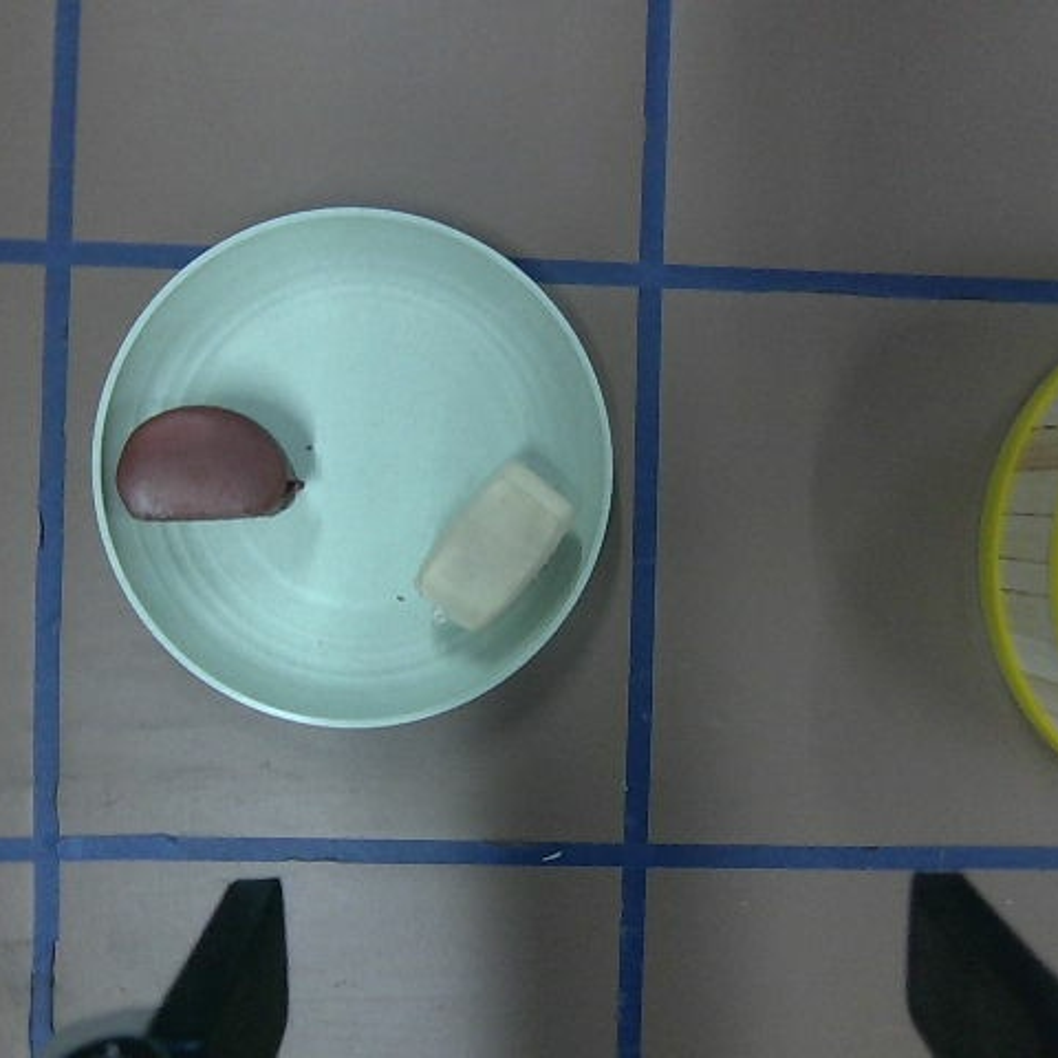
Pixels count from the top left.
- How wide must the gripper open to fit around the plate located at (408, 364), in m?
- ~0.200 metres.
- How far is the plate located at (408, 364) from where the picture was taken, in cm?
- ~41.5 centimetres.
